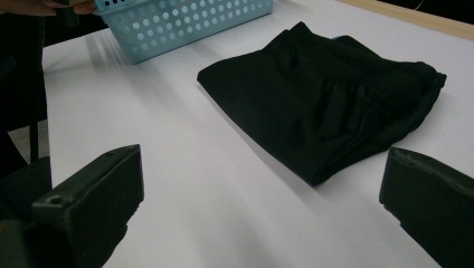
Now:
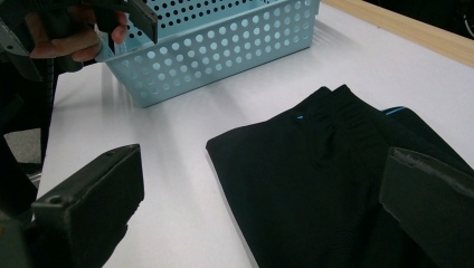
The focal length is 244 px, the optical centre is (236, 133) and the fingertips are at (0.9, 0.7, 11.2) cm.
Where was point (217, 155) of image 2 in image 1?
[207, 80]
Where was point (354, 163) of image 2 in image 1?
[312, 70]
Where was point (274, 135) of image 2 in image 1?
[251, 62]
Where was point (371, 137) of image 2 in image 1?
[323, 53]
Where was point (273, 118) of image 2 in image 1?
[248, 53]
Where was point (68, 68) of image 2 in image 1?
[67, 23]
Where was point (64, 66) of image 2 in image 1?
[64, 19]
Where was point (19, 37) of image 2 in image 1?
out of view
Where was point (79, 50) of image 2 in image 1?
[80, 3]
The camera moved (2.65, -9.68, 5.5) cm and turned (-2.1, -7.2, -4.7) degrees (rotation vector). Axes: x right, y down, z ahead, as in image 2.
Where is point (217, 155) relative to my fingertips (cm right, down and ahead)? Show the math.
In image 1: (207, 80)
Lens distortion: small
Without the rotation = (207, 80) rotated by (2.1, 7.2, 4.7) degrees = (242, 70)
Shift in y = 70 - 155 = -85 px
Pixels from centre = 70 - 133 = -63 px
Depth = (focal length * move down - pixels from centre * move ahead) / shift = (244 * (-9.68) - (-63) * 5.5) / (-85) = (-2361.92 - (-346.5)) / (-85) = -2015.42 / (-85) = 23.7 cm
Right of the camera = (x - centre x) * depth / focal length = (217 - 236) * 23.7 / 244 = -1.8 cm
Down from the camera = (y - centre y) * depth / focal length = (155 - 133) * 23.7 / 244 = 2.1 cm
From the fingertips = (right, down, depth) - fingertips = (-1.8, 2.1, 23.7) - (0.9, 0.7, 11.2) = (-2.7, 1.4, 12.5) cm
Would the fingertips close on that exact spot? no
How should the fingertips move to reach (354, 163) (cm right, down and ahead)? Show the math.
In image 1: (312, 70)
Lens distortion: small
Without the rotation = (312, 70) rotated by (2.1, 7.2, 4.7) degrees = (354, 65)
Shift in y = 65 - 163 = -98 px
Pixels from centre = 65 - 133 = -68 px
Depth = (focal length * move down - pixels from centre * move ahead) / shift = (244 * (-9.68) - (-68) * 5.5) / (-98) = (-2361.92 - (-374)) / (-98) = -1987.92 / (-98) = 20.3 cm
Right of the camera = (x - centre x) * depth / focal length = (354 - 236) * 20.3 / 244 = 9.8 cm
Down from the camera = (y - centre y) * depth / focal length = (163 - 133) * 20.3 / 244 = 2.5 cm
From the fingertips = (right, down, depth) - fingertips = (9.8, 2.5, 20.3) - (0.9, 0.7, 11.2) = (8.9, 1.8, 9.1) cm
Would the fingertips close on that exact spot? no
